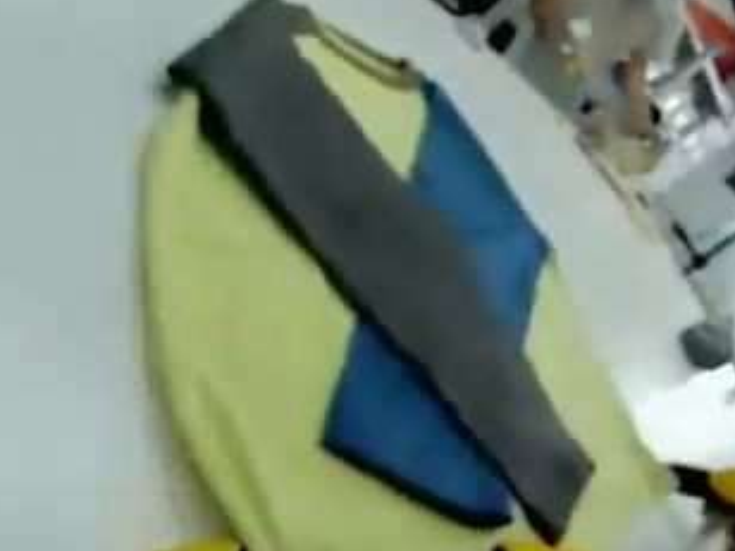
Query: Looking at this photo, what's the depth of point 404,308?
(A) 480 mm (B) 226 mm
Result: (B) 226 mm
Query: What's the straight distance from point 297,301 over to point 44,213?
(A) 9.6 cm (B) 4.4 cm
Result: (A) 9.6 cm
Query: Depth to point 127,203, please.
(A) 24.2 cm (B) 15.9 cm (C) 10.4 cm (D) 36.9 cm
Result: (B) 15.9 cm
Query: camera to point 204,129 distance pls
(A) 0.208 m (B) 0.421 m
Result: (A) 0.208 m
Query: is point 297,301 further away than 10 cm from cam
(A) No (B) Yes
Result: (B) Yes
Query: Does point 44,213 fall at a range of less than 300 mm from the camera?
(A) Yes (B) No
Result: (A) Yes
